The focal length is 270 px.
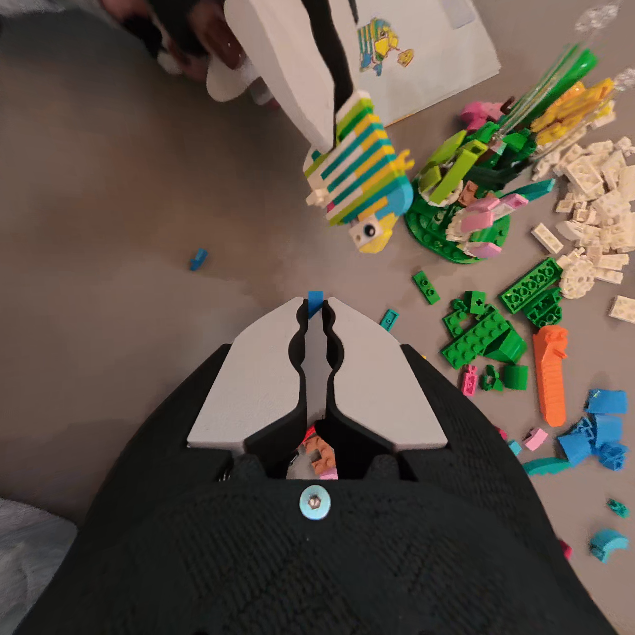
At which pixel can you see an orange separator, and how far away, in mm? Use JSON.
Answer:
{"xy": [549, 374], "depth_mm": 192}

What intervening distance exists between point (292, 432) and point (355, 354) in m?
0.033

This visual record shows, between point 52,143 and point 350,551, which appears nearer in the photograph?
point 350,551

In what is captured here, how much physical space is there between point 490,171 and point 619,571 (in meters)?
0.311

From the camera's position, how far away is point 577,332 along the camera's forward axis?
20.0 centimetres

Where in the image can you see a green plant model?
(460,206)

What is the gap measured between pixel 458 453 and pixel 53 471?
0.241 m

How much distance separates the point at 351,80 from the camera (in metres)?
0.110

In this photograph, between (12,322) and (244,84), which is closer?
(244,84)

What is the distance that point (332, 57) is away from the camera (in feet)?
0.365

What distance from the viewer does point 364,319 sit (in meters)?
0.109

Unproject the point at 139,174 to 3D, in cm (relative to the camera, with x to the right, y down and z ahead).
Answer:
(-11.6, -9.4, 17.4)

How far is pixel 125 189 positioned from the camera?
0.571ft

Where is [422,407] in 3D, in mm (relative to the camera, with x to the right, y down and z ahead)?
(29, 25, 73)

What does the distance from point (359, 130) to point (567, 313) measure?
0.207 m

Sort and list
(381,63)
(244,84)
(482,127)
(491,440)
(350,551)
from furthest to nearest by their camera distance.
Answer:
(381,63)
(482,127)
(244,84)
(491,440)
(350,551)

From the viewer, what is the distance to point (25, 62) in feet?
0.550

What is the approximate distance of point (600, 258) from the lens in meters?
0.188

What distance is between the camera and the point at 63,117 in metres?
0.170
